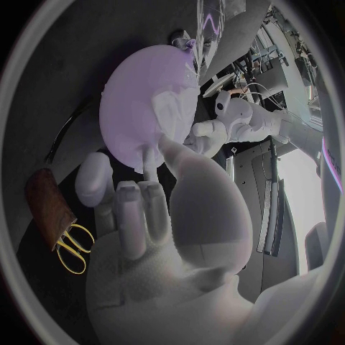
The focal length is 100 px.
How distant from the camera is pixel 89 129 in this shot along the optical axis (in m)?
0.171

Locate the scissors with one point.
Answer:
[73,245]

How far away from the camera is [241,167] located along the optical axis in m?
2.000

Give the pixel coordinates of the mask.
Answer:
(172, 119)

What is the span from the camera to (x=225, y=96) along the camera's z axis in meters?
0.201

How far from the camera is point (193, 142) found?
0.258 metres

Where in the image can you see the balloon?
[140,101]

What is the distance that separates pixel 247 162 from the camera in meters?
1.915

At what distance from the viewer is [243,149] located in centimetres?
222.0

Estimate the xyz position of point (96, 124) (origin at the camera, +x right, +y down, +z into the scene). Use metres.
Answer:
(-0.176, -0.091, 0.181)

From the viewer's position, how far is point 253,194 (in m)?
1.381

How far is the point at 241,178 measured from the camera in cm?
183.9
